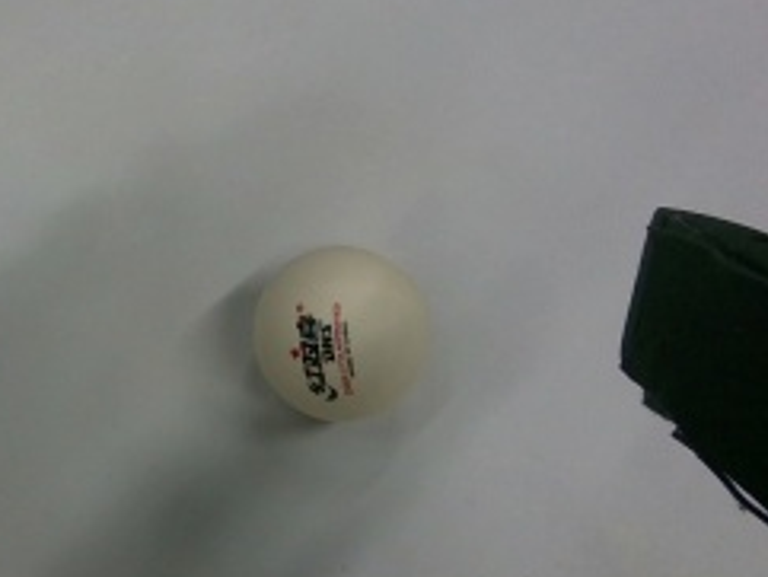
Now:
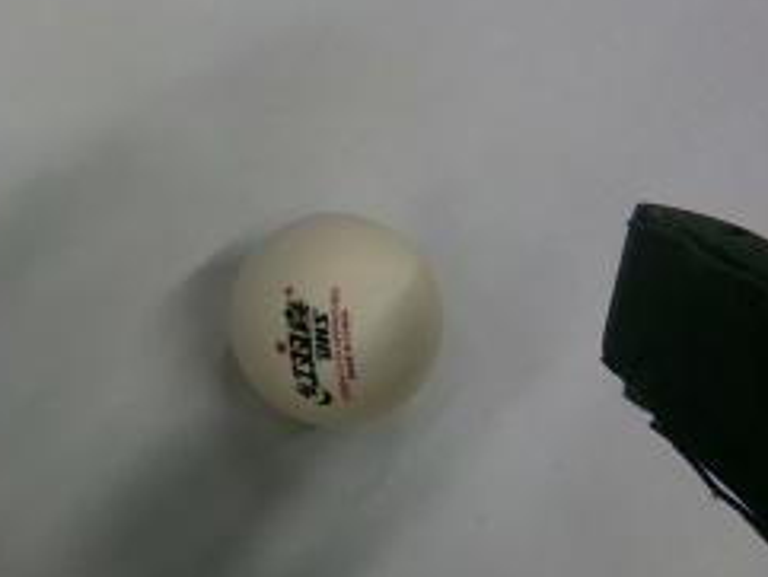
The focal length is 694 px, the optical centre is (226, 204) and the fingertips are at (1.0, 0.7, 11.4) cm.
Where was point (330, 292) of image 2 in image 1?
[333, 307]
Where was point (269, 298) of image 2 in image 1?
[284, 314]
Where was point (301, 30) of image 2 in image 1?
[314, 89]
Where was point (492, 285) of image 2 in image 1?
[481, 303]
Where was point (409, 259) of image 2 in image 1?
[400, 280]
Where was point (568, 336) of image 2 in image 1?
[551, 341]
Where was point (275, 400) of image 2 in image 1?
[291, 398]
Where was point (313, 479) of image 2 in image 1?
[321, 470]
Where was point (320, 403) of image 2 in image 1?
[327, 398]
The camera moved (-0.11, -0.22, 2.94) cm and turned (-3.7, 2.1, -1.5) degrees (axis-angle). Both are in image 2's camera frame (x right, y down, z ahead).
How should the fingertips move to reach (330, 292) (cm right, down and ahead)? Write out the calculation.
In image 1: (333, 307)
Lens distortion: small
With the camera's turn undone = (333, 307) rotated by (3.7, -2.1, 1.5) degrees = (304, 264)
Shift in y = 264 − 292 = -28 px
Pixels from centre = 264 − 204 = 60 px
Depth = (focal length × move down − pixels from centre × move ahead) ÷ shift = (694 × (-0.22) − 60 × 2.94) ÷ (-28) = (-152.68 − 176.4) ÷ (-28) = -329.08 ÷ (-28) = 11.8 cm
Right of the camera = (x − centre x) × depth ÷ focal length = (330 − 226) × 11.8 ÷ 694 = 1.8 cm
Down from the camera = (y − centre y) × depth ÷ focal length = (292 − 204) × 11.8 ÷ 694 = 1.5 cm
Offset = (right, down, depth) − fingertips = (1.8, 1.5, 11.8) − (1.0, 0.7, 11.4) = (0.8, 0.8, 0.4) cm
Would the fingertips close on that exact spot? yes
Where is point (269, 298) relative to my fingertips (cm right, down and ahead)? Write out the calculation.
In image 1: (284, 314)
Lens distortion: small
With the camera's turn undone = (284, 314) rotated by (3.7, -2.1, 1.5) degrees = (256, 269)
Shift in y = 269 − 298 = -29 px
Pixels from centre = 269 − 204 = 65 px
Depth = (focal length × move down − pixels from centre × move ahead) ÷ shift = (694 × (-0.22) − 65 × 2.94) ÷ (-29) = (-152.68 − 191.1) ÷ (-29) = -343.78 ÷ (-29) = 11.9 cm
Right of the camera = (x − centre x) × depth ÷ focal length = (269 − 226) × 11.9 ÷ 694 = 0.7 cm
Down from the camera = (y − centre y) × depth ÷ focal length = (298 − 204) × 11.9 ÷ 694 = 1.6 cm
Offset = (right, down, depth) − fingertips = (0.7, 1.6, 11.9) − (1.0, 0.7, 11.4) = (-0.3, 0.9, 0.5) cm
Would the fingertips close on that exact spot? yes
